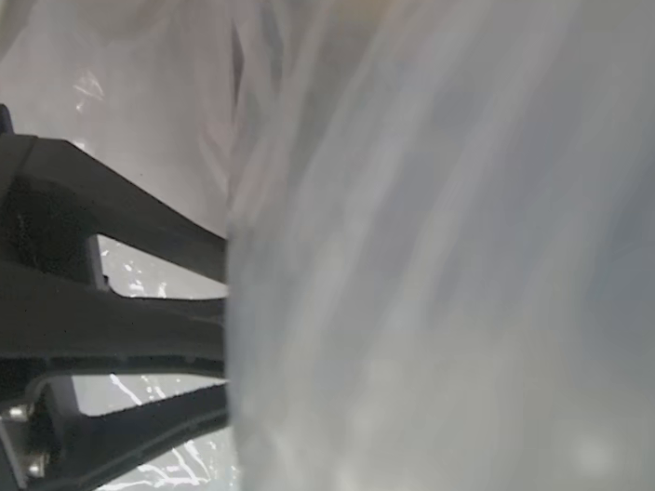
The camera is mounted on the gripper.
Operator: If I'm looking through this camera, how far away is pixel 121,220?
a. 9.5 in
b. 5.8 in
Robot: b
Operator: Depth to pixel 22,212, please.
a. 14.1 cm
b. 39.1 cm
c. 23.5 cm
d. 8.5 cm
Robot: a
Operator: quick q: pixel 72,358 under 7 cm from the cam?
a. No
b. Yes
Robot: a
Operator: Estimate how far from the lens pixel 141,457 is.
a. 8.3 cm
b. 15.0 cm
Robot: b
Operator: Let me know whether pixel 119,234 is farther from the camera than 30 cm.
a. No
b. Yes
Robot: a
